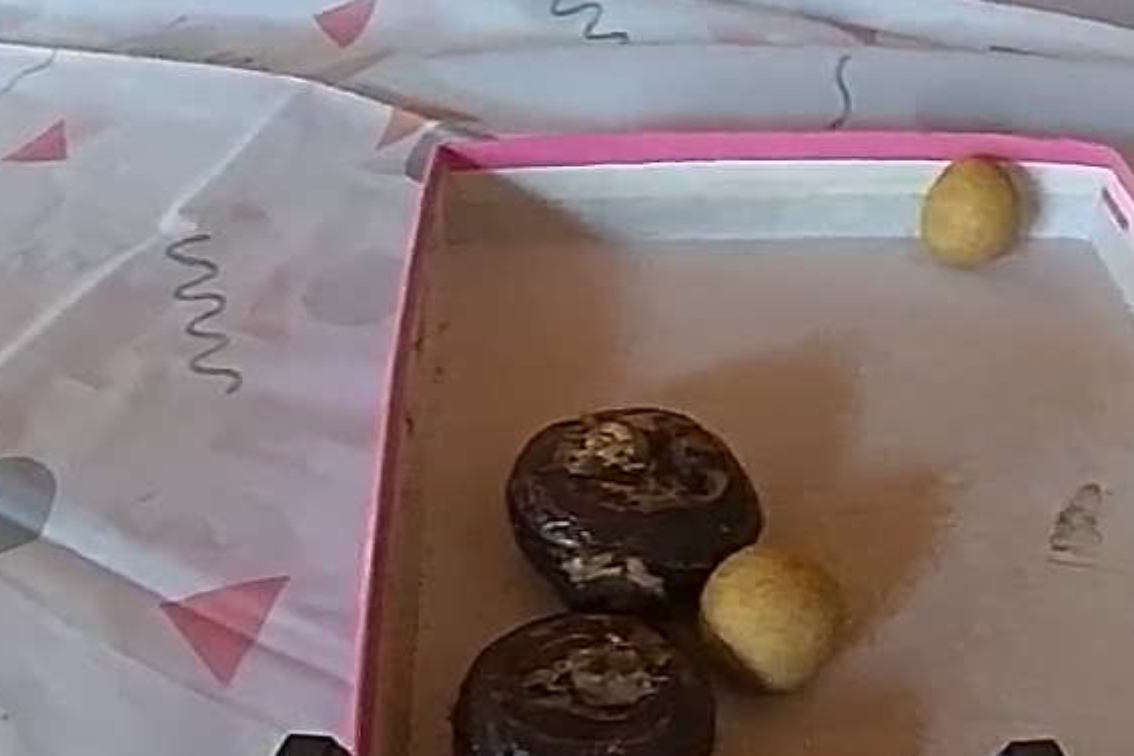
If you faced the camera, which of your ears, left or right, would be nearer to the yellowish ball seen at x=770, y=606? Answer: Left.
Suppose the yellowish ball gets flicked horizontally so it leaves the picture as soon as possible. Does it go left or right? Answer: Right.
